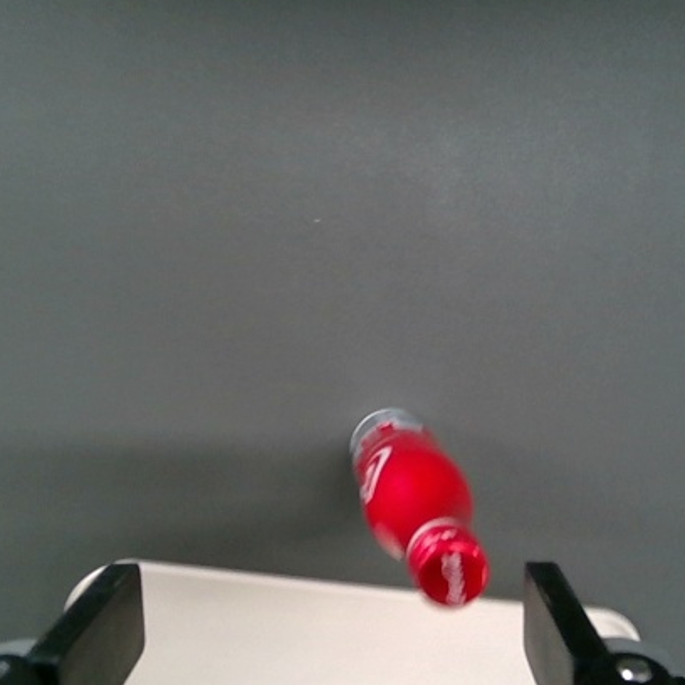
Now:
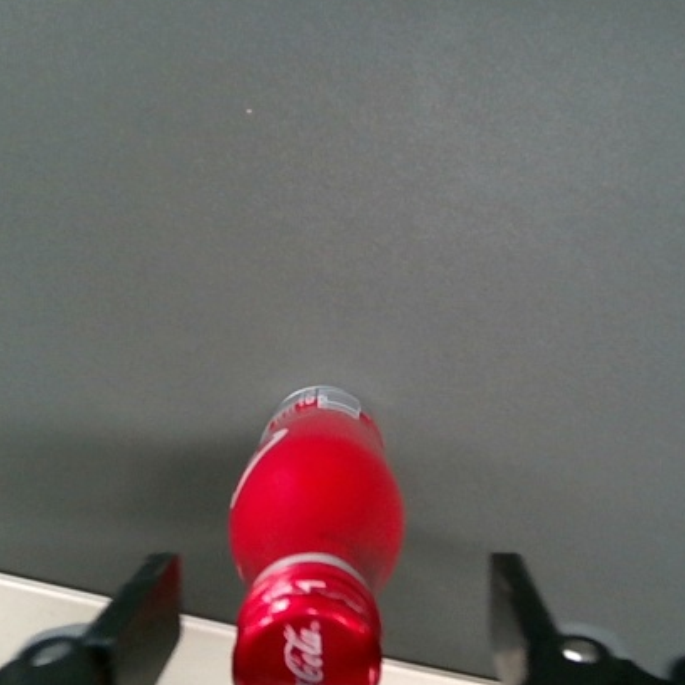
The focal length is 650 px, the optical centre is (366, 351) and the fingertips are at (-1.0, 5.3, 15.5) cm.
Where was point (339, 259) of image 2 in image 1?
[391, 317]
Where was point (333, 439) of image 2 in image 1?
[423, 451]
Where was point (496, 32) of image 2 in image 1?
[485, 144]
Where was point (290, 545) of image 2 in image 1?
[423, 517]
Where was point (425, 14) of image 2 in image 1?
[433, 137]
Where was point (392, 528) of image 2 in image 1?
[468, 501]
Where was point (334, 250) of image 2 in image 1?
[386, 312]
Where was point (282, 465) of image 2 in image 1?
[399, 472]
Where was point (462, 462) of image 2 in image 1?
[491, 450]
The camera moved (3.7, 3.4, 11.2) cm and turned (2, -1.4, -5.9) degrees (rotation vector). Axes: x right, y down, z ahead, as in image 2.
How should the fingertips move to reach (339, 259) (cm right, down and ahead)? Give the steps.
Same point in image 1: (391, 317)
Lens distortion: small
Corrected for the turn = (391, 317) rotated by (-2, 1.4, 5.9) degrees = (409, 343)
Parallax in y = 343 - 259 = 84 px
Pixels from centre = 343 - 351 = -8 px
Depth = (focal length * move down - pixels from centre * move ahead) / parallax = (650 * 3.4 - (-8) * 11.2) / 84 = (2210 - (-89.6)) / 84 = 2299.6 / 84 = 27.4 cm
Right of the camera = (x - centre x) * depth / focal length = (339 - 366) * 27.4 / 650 = -1.1 cm
Down from the camera = (y - centre y) * depth / focal length = (259 - 351) * 27.4 / 650 = -3.9 cm
From the fingertips = (right, down, depth) - fingertips = (-1.1, -3.9, 27.4) - (-1.0, 5.3, 15.5) = (-0.1, -9.2, 11.9) cm
If I closed now, would that point be between the fingertips? no
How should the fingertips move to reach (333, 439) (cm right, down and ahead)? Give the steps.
Same point in image 1: (423, 451)
Lens distortion: small
Corrected for the turn = (423, 451) rotated by (-2, 1.4, 5.9) degrees = (428, 481)
Parallax in x = 428 - 333 = 95 px
Pixels from centre = 428 - 366 = 62 px
Depth = (focal length * move right - pixels from centre * move ahead) / parallax = (650 * 3.7 - 62 * 11.2) / 95 = (2405 - 694.4) / 95 = 1710.6 / 95 = 18.0 cm
Right of the camera = (x - centre x) * depth / focal length = (333 - 366) * 18.0 / 650 = -0.9 cm
Down from the camera = (y - centre y) * depth / focal length = (439 - 351) * 18.0 / 650 = 2.4 cm
From the fingertips = (right, down, depth) - fingertips = (-0.9, 2.4, 18.0) - (-1.0, 5.3, 15.5) = (0.1, -2.9, 2.5) cm
If I closed now, would that point be between the fingertips? no
